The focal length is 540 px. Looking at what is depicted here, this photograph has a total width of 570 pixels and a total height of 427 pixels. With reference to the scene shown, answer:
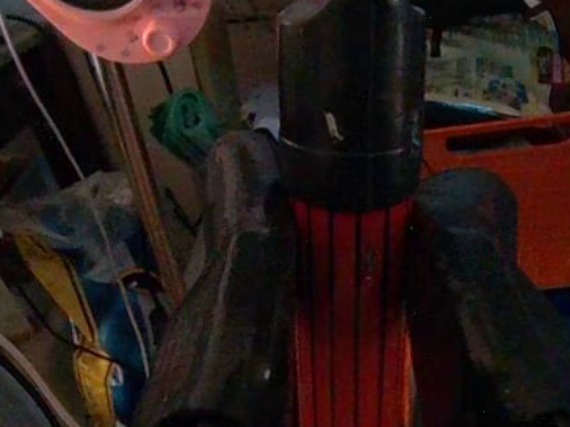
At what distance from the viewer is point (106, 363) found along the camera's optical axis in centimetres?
68.8

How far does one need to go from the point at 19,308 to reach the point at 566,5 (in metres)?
0.779

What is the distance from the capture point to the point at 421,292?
8.0 cm

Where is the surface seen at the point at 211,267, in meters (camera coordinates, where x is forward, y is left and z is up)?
(0.073, 0.010, -0.007)

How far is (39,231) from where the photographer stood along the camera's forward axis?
0.625 m

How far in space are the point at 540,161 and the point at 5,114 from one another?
0.630m

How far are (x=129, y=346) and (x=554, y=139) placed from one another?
1.790 ft

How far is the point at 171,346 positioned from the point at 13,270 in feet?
2.349

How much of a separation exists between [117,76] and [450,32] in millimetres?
353

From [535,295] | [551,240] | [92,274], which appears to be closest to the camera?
[535,295]

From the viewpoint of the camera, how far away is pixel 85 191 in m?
0.651

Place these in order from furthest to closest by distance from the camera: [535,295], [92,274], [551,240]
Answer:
[92,274] → [551,240] → [535,295]

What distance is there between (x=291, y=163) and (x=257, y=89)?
26.08 inches

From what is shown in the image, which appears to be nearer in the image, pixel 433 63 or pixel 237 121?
pixel 433 63

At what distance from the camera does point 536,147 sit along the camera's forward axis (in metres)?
0.419

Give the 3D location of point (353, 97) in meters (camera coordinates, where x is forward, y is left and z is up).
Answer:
(0.069, -0.009, 0.015)

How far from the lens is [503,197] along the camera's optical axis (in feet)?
0.278

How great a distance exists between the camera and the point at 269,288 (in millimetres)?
67

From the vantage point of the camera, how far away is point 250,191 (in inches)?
3.32

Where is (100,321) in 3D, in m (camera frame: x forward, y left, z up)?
(0.683, 0.229, -0.134)

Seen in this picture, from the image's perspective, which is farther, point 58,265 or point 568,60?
point 58,265

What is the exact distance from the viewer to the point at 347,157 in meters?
0.074

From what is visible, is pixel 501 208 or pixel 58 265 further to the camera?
pixel 58 265
